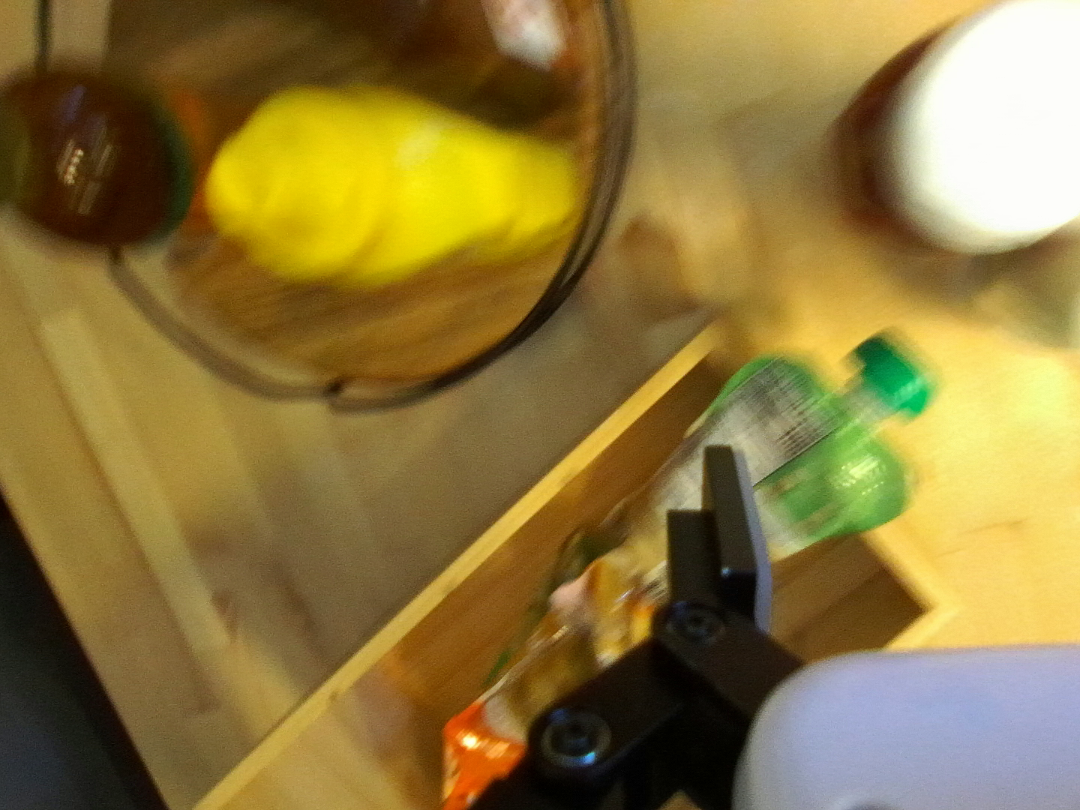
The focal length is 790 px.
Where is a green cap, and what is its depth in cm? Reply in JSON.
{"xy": [891, 378], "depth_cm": 26.4}
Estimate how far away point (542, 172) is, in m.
0.282
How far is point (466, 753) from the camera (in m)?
0.350
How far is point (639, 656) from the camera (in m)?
0.107
